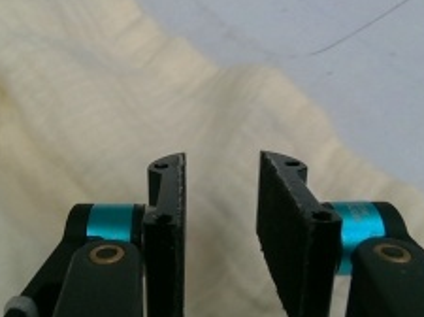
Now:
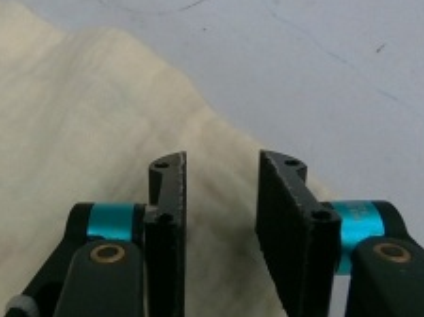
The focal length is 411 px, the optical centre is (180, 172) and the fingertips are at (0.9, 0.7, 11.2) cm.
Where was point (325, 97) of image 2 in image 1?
out of view
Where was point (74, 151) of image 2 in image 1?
[238, 165]
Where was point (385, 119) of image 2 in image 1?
out of view
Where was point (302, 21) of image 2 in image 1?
[416, 72]
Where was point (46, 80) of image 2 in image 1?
[206, 104]
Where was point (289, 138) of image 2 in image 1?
[405, 170]
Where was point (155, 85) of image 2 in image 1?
[299, 116]
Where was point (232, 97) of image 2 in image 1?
[357, 131]
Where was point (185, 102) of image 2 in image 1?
[323, 132]
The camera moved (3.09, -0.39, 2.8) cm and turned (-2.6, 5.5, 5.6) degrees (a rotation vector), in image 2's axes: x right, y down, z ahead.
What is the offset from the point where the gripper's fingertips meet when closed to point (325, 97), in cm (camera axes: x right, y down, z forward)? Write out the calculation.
In image 1: out of view, so can't triangulate
Estimated depth ≈ 12.5 cm
Right of the camera = (x − centre x) × depth / focal length = (325 − 180) × 12.5 / 411 = 4.4 cm
Down from the camera = (y − centre y) × depth / focal length = (97 − 172) × 12.5 / 411 = -2.3 cm
From the fingertips = (right, down, depth) − fingertips = (4.4, -2.3, 12.5) − (0.9, 0.7, 11.2) = (3.5, -3.0, 1.3) cm
Would closing now pinch that exact spot? no
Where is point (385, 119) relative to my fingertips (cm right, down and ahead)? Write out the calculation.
In image 1: out of view, so can't triangulate
Estimated depth ≈ 12.1 cm
Right of the camera = (x − centre x) × depth / focal length = (385 − 180) × 12.1 / 411 = 6.0 cm
Down from the camera = (y − centre y) × depth / focal length = (119 − 172) × 12.1 / 411 = -1.6 cm
From the fingertips = (right, down, depth) − fingertips = (6.0, -1.6, 12.1) − (0.9, 0.7, 11.2) = (5.1, -2.3, 0.9) cm
Would closing now pinch that exact spot? no
